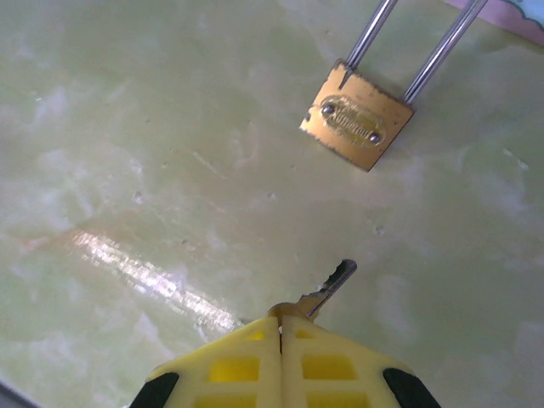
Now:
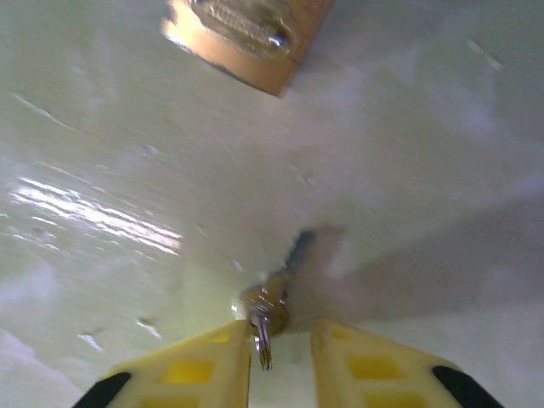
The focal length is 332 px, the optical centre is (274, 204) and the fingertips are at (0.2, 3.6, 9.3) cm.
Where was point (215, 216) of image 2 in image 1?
[308, 248]
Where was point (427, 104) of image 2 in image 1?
[471, 187]
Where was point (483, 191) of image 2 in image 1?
[514, 256]
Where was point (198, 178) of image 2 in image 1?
[301, 220]
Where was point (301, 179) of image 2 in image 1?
[374, 230]
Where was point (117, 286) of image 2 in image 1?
[228, 291]
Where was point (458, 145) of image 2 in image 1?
[494, 219]
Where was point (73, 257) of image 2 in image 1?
[203, 265]
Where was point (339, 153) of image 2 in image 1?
[403, 215]
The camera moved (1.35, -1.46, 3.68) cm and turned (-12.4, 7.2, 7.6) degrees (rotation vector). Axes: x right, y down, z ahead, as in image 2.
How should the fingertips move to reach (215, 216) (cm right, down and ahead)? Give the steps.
Match in image 1: (308, 248)
Lens distortion: small
Corrected for the turn = (308, 248) rotated by (12.4, -7.2, -7.6) degrees = (267, 174)
Shift in x = 267 - 215 = 52 px
Pixels from centre = 267 - 274 = -7 px
Depth = (focal length × move right - pixels from centre × move ahead) / shift = (332 × 1.35 - (-7) × 3.68) / 52 = (448.2 - (-25.76)) / 52 = 473.96 / 52 = 9.1 cm
Right of the camera = (x - centre x) × depth / focal length = (215 - 274) × 9.1 / 332 = -1.6 cm
Down from the camera = (y - centre y) × depth / focal length = (216 - 204) × 9.1 / 332 = 0.3 cm
From the fingertips = (right, down, depth) - fingertips = (-1.6, 0.3, 9.1) - (0.2, 3.6, 9.3) = (-1.8, -3.3, -0.2) cm
Would closing now pinch that exact spot? no
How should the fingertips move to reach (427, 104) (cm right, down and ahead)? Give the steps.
Match in image 1: (471, 187)
Lens distortion: small, but the shift is too small to rely on once the turn is undone
Depth ≈ 8.6 cm
Right of the camera = (x - centre x) × depth / focal length = (427 - 274) × 8.6 / 332 = 4.0 cm
Down from the camera = (y - centre y) × depth / focal length = (104 - 204) × 8.6 / 332 = -2.6 cm
From the fingertips = (right, down, depth) - fingertips = (4.0, -2.6, 8.6) - (0.2, 3.6, 9.3) = (3.8, -6.2, -0.7) cm
Would closing now pinch that exact spot? no
